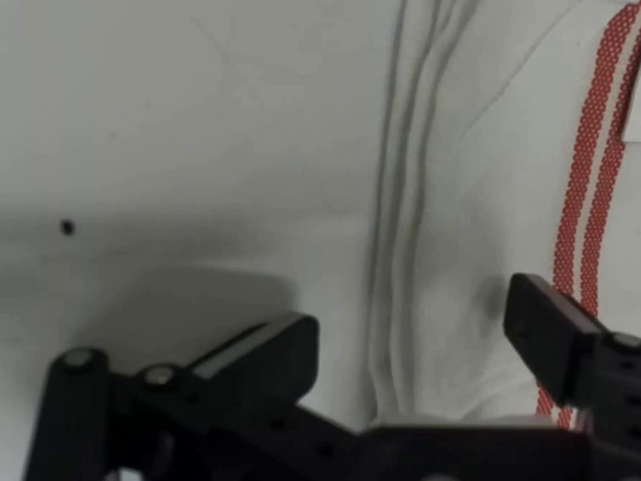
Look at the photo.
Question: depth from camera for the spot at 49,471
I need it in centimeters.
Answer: 7.9 centimeters

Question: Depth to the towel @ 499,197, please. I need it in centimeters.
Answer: 16.7 centimeters

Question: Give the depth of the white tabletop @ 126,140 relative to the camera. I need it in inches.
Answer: 4.3 inches

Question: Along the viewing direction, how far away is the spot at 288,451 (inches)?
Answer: 3.5 inches

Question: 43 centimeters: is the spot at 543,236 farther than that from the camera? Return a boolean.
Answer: False

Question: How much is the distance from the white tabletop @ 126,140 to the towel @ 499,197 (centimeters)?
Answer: 11.3 centimeters

